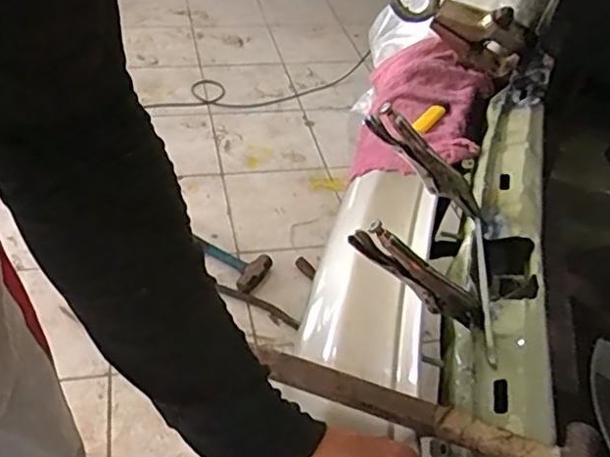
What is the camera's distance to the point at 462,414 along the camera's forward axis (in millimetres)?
465

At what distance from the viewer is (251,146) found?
1891mm

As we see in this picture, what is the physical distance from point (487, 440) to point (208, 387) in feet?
0.702

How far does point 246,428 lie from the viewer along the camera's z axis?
0.339m

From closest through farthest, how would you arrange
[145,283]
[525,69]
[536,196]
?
[145,283]
[536,196]
[525,69]

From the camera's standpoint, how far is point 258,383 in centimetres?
35.6

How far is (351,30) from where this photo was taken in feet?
8.086

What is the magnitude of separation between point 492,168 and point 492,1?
0.379 m

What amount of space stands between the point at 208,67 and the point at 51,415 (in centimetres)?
164.7

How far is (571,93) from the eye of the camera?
45.17 inches

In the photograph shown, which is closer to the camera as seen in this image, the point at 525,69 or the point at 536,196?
the point at 536,196

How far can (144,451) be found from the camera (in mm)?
1136

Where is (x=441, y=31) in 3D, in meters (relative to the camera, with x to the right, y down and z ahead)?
(0.187, -0.281, 0.875)

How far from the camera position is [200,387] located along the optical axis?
1.120 ft

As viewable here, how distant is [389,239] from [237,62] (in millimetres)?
1893

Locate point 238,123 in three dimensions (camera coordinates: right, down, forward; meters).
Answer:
(-0.224, -0.343, 1.949)

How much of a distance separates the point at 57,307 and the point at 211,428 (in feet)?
3.564

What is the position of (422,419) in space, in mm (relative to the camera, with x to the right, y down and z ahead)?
(81, 136, 464)

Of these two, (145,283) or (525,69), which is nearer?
(145,283)

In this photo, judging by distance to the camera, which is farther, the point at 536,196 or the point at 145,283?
the point at 536,196

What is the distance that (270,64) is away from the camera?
7.393 ft

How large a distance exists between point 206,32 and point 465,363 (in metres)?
2.074

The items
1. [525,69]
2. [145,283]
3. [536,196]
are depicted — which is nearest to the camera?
[145,283]
